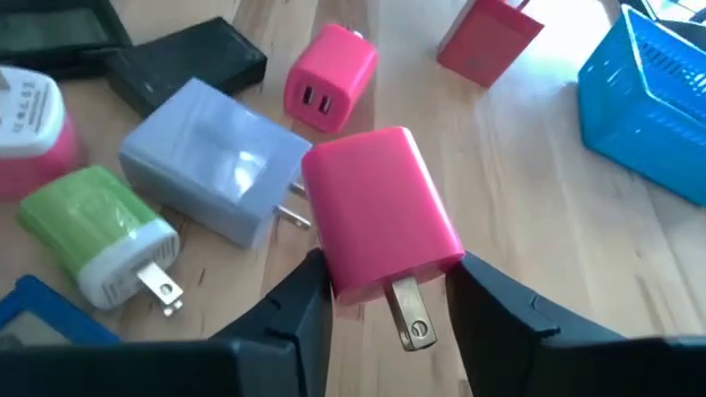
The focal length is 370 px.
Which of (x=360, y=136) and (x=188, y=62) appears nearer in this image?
(x=360, y=136)

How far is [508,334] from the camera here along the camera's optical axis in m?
0.07

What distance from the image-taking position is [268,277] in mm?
149

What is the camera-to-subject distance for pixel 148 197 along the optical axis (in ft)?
0.48

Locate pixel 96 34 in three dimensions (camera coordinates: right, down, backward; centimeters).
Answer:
(-11.3, -7.2, -16.2)

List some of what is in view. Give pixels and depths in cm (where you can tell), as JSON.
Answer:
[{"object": "green-and-white plug", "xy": [94, 227], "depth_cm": 10.9}, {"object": "blue mesh tray", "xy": [660, 93]}, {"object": "pale lavender charger block", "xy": [214, 166], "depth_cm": 13.5}, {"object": "glossy pink plastic charger cube", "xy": [382, 212], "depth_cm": 9.0}, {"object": "smaller pink two-port cube", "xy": [329, 75], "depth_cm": 17.0}]

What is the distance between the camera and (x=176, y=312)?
131mm

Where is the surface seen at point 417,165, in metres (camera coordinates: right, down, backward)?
(0.017, -0.009, -0.096)

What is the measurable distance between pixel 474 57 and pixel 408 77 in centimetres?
5.0

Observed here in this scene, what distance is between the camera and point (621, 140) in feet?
0.83

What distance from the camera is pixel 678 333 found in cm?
21.6

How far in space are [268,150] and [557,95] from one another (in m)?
0.26

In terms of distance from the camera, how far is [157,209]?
0.15 m

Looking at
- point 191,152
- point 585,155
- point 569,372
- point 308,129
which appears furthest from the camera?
point 585,155

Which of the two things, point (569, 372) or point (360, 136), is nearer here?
point (569, 372)

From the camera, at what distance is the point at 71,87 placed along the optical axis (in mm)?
158

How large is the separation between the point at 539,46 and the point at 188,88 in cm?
30.5

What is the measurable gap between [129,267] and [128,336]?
0.03 metres
